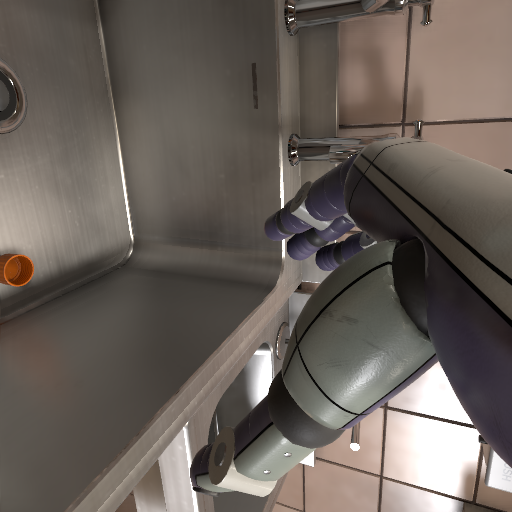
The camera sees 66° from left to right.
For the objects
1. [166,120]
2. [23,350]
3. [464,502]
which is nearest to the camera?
[23,350]

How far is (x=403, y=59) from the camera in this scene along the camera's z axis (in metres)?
0.557

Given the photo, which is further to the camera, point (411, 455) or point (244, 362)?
point (411, 455)

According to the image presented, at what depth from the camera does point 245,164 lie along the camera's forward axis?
23.13 inches

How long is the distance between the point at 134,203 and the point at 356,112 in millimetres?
393

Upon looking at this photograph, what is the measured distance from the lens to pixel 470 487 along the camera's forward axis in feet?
2.365

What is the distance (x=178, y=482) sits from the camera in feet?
1.534

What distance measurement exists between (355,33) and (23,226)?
0.531 m

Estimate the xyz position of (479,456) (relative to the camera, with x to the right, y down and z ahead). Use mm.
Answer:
(395, 354, 698)

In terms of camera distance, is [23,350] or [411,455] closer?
[23,350]

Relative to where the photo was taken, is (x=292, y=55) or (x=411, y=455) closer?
(x=292, y=55)

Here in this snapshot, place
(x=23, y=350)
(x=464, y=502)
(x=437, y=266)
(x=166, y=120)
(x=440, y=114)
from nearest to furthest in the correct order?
(x=437, y=266), (x=23, y=350), (x=440, y=114), (x=166, y=120), (x=464, y=502)

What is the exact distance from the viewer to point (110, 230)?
25.77 inches

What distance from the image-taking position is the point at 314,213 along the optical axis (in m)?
0.159

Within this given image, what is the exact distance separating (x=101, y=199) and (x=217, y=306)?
10.62 inches

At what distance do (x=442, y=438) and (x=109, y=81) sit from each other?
32.86 inches

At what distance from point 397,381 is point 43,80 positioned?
0.597m

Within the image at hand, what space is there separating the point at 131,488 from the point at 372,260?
0.315 m

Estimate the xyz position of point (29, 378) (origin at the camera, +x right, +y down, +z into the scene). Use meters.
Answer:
(-0.223, 0.121, 0.389)

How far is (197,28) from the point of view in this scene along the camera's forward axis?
55.1 cm

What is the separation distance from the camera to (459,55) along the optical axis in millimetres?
530

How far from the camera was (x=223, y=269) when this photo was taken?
63.7 centimetres

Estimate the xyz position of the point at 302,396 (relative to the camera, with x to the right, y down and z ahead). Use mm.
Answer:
(11, 34, 94)
